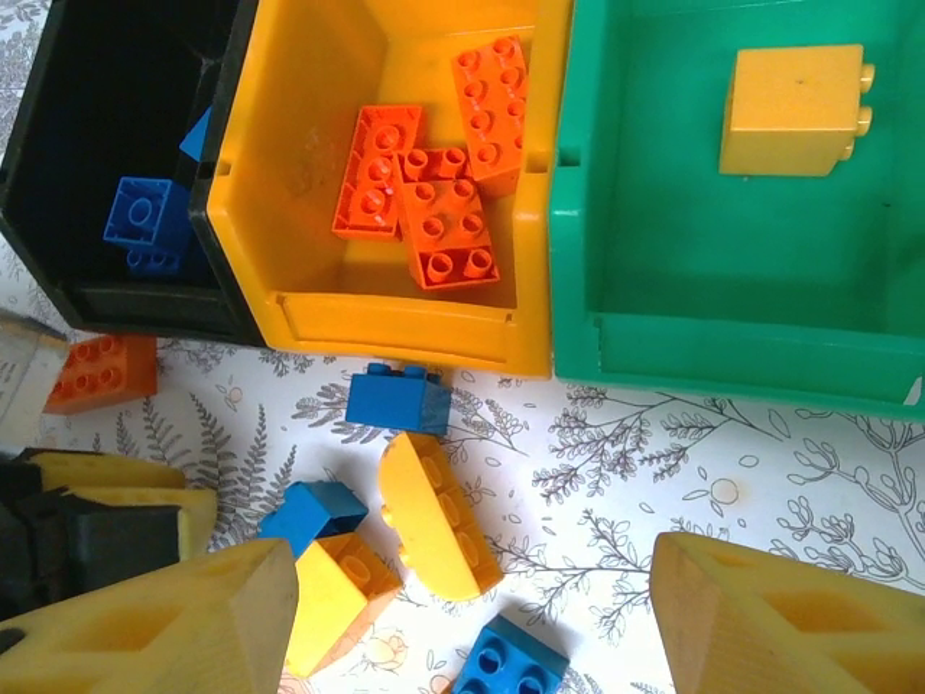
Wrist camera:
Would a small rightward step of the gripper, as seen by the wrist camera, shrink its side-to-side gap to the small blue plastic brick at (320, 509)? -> no
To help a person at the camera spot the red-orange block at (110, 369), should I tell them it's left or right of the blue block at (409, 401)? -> left
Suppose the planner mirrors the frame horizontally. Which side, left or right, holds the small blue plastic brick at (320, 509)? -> right
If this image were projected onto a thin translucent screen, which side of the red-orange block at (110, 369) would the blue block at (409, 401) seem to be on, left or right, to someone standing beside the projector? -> right
